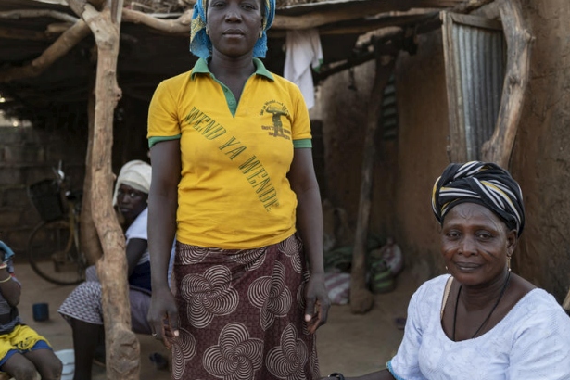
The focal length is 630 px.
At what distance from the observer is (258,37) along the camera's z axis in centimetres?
209

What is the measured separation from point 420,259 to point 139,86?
3.66 metres

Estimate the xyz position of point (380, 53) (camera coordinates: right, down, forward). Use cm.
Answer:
(91, -130, 612)

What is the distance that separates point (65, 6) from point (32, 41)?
82 cm

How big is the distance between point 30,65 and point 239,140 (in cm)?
402

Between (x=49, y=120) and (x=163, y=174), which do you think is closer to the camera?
(x=163, y=174)

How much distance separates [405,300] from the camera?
19.9 feet

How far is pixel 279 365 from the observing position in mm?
2030

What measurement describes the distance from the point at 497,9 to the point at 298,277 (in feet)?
10.2

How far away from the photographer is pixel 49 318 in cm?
609

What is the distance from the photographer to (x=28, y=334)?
121 inches

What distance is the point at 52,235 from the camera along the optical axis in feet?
28.7

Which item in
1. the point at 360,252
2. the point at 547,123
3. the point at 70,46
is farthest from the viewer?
the point at 360,252

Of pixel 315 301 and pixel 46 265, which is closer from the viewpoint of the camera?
pixel 315 301

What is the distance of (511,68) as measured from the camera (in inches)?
149

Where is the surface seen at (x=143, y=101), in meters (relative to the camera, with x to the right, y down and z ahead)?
(-1.83, -1.14, 8.30)

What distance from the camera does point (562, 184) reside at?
3.66 m

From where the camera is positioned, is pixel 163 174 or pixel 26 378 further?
pixel 26 378

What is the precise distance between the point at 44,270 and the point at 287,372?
695cm

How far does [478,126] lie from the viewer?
4207 millimetres

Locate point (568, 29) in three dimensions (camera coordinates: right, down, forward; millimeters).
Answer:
(1597, -903, 3615)

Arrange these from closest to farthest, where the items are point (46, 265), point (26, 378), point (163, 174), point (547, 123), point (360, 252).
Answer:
point (163, 174), point (26, 378), point (547, 123), point (360, 252), point (46, 265)

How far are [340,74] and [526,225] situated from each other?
4.56 m
